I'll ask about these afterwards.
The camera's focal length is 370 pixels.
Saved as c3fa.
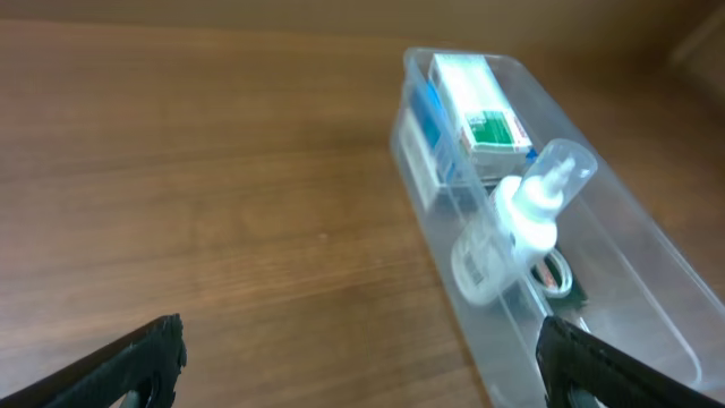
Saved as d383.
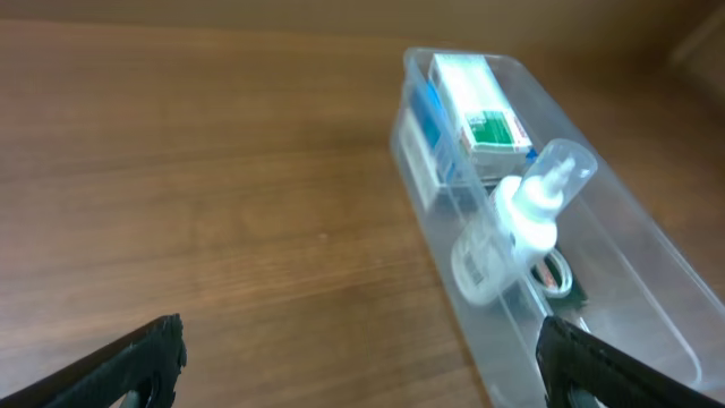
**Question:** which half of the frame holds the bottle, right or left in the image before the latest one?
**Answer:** Right.

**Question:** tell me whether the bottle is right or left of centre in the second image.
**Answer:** Right.

